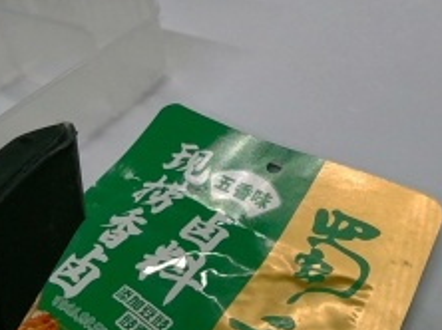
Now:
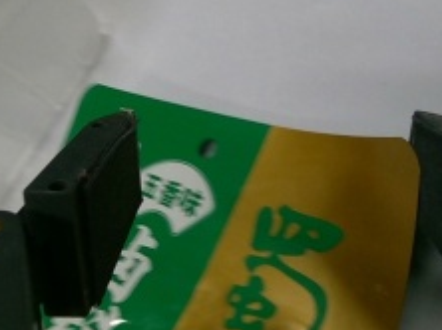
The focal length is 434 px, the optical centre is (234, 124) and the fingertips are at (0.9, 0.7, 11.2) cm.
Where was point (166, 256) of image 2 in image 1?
[241, 230]
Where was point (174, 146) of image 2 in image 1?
[245, 161]
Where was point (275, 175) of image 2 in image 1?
[329, 191]
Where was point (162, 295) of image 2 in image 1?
[239, 253]
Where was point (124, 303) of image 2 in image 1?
[208, 254]
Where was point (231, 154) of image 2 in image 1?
[294, 172]
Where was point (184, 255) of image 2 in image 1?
[256, 231]
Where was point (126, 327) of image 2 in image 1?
[210, 270]
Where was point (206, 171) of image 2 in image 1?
[273, 181]
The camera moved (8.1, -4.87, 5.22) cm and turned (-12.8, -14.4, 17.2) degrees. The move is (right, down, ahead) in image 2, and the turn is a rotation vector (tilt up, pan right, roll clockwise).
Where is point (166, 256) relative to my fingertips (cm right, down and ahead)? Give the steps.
In image 1: (241, 230)
Lens distortion: small
Corrected for the turn = (241, 230) rotated by (12.8, 14.4, -17.2) degrees = (367, 111)
Disparity in x = 367 − 166 = 201 px
Pixels from centre = 367 − 234 = 133 px
Depth = (focal length × move right − pixels from centre × move ahead) ÷ disparity = (434 × 8.1 − 133 × 5.22) ÷ 201 = (3515.4 − 694.26) ÷ 201 = 2821.14 ÷ 201 = 14.0 cm
Right of the camera = (x − centre x) × depth ÷ focal length = (166 − 234) × 14.0 ÷ 434 = -2.2 cm
Down from the camera = (y − centre y) × depth ÷ focal length = (256 − 124) × 14.0 ÷ 434 = 4.3 cm
From the fingertips = (right, down, depth) − fingertips = (-2.2, 4.3, 14.0) − (0.9, 0.7, 11.2) = (-3.1, 3.6, 2.8) cm
Is that point where the fingertips would close? no
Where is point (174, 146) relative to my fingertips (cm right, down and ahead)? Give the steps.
In image 1: (245, 161)
Lens distortion: small
Corrected for the turn = (245, 161) rotated by (12.8, 14.4, -17.2) degrees = (353, 42)
Disparity in x = 353 − 174 = 179 px
Pixels from centre = 353 − 234 = 119 px
Depth = (focal length × move right − pixels from centre × move ahead) ÷ disparity = (434 × 8.1 − 119 × 5.22) ÷ 179 = (3515.4 − 621.18) ÷ 179 = 2894.22 ÷ 179 = 16.2 cm
Right of the camera = (x − centre x) × depth ÷ focal length = (174 − 234) × 16.2 ÷ 434 = -2.2 cm
Down from the camera = (y − centre y) × depth ÷ focal length = (146 − 124) × 16.2 ÷ 434 = 0.8 cm
From the fingertips = (right, down, depth) − fingertips = (-2.2, 0.8, 16.2) − (0.9, 0.7, 11.2) = (-3.1, 0.1, 5.0) cm
Is that point where the fingertips would close? no
